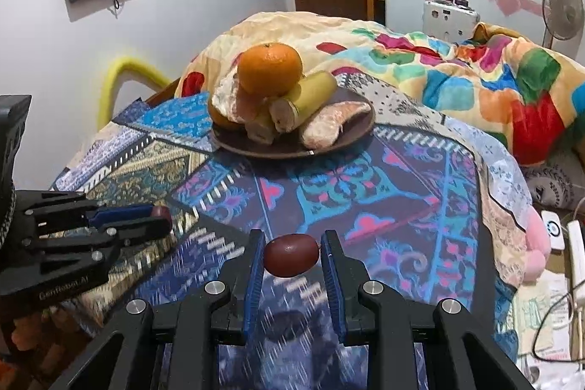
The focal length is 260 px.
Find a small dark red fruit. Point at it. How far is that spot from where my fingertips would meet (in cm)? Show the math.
Where the fingertips would meet: at (292, 247), depth ≈ 12.9 cm
Small dark red fruit: at (289, 254), depth ≈ 10.9 cm
Forward = object depth - fingertip depth = 10.9 - 12.9 = -2.0 cm
Right of the fingertips ≈ -0.1 cm
Down from the fingertips ≈ -0.3 cm
Straight-line distance = √(forward² + right² + down²) = √((-2.0)² + (-0.1)² + (-0.3)²) = 2.0 cm
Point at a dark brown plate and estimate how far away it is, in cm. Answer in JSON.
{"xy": [287, 146], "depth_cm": 26.4}
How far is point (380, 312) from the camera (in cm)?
6.5
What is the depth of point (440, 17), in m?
1.184
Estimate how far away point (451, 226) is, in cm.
17.6
